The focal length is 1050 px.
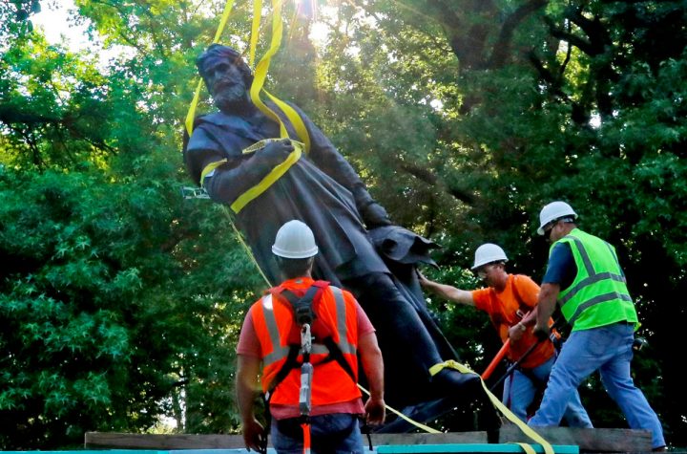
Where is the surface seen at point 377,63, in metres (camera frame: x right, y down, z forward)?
(0.59, -2.84, 18.27)

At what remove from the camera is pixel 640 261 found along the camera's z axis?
640 inches

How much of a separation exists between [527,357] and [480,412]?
0.60 m

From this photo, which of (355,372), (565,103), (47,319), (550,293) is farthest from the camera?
(565,103)

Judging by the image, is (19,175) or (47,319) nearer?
(47,319)

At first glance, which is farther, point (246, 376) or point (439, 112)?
point (439, 112)

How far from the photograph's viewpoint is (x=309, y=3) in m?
11.0

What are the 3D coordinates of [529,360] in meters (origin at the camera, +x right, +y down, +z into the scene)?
(1.37, 0.98, 7.72)

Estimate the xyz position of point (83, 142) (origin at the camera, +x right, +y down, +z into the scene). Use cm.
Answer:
(-520, -168, 2100)

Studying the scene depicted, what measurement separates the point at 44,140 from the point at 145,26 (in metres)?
3.18

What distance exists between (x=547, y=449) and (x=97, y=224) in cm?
1151

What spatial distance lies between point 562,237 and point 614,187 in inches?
326

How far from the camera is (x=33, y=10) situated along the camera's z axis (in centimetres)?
639

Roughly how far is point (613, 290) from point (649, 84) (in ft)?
29.8

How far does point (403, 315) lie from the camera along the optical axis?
6438 mm

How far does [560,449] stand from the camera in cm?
526

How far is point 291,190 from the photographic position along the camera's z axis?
661cm

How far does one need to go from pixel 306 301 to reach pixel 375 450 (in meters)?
1.46

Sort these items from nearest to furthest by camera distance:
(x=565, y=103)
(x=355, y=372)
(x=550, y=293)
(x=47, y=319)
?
1. (x=355, y=372)
2. (x=550, y=293)
3. (x=47, y=319)
4. (x=565, y=103)

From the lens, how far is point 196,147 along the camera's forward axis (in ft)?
22.0

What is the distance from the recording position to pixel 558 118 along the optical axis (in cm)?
1641

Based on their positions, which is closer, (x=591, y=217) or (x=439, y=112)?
(x=591, y=217)

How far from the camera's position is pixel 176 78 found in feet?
59.4
